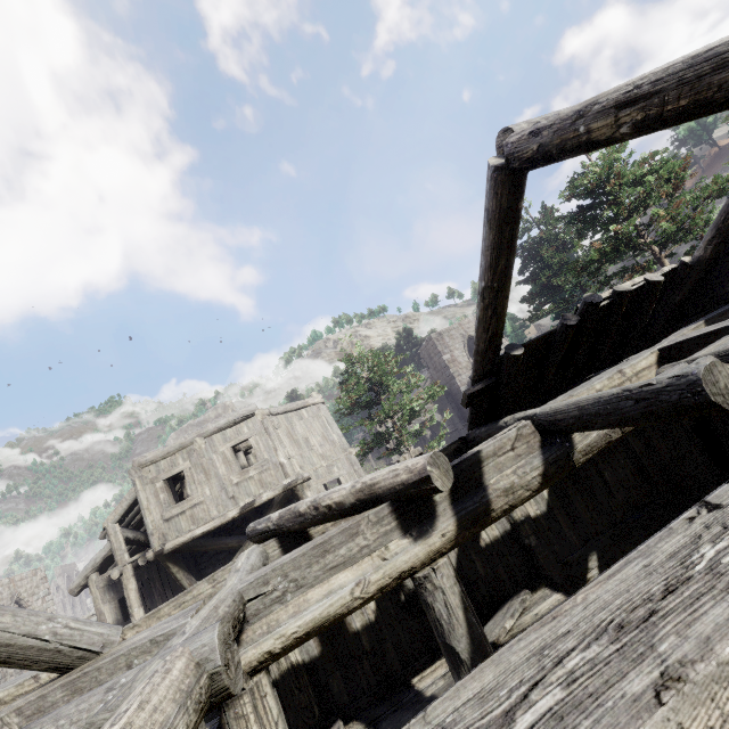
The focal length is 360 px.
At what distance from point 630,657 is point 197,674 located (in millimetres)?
2524

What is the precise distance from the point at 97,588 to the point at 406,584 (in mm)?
15452

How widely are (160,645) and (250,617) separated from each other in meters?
0.85

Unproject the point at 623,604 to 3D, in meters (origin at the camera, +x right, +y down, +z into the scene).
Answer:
(0.62, 0.58, 0.88)

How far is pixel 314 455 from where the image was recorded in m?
15.1

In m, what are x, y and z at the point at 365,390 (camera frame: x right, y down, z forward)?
(0.03, 1.25, 17.83)

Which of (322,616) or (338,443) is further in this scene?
(338,443)

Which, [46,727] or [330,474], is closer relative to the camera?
[46,727]

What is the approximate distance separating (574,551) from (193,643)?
23.6ft

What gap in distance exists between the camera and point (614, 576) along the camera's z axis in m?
0.99

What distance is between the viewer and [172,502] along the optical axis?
12.2m

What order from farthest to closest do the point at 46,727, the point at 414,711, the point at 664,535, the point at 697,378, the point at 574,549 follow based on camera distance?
the point at 574,549, the point at 414,711, the point at 697,378, the point at 46,727, the point at 664,535

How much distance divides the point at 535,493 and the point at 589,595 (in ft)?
14.0

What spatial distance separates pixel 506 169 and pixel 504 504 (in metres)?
3.99

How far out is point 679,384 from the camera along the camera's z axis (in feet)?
10.2

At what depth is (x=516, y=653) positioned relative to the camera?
0.90 m

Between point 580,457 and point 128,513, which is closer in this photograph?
point 580,457

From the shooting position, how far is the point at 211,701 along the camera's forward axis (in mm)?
2312

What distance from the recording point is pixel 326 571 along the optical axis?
13.6ft

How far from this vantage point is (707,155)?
73.9 meters

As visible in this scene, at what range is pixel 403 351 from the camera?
68062 mm

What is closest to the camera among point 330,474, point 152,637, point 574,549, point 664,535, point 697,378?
point 664,535

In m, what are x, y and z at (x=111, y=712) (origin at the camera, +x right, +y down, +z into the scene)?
(-1.30, 1.78, 1.87)
